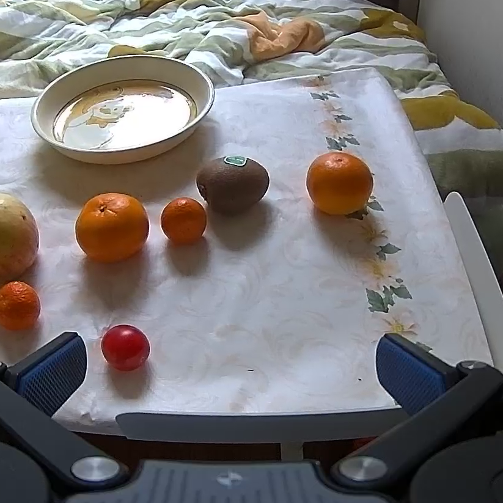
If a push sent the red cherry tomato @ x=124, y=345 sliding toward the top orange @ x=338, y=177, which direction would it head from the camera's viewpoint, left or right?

right

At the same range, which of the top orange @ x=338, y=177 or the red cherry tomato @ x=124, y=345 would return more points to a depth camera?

the top orange

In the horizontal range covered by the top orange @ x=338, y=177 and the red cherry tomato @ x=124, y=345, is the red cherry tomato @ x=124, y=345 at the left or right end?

left

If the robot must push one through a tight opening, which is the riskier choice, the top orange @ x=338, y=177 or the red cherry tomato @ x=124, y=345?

the top orange

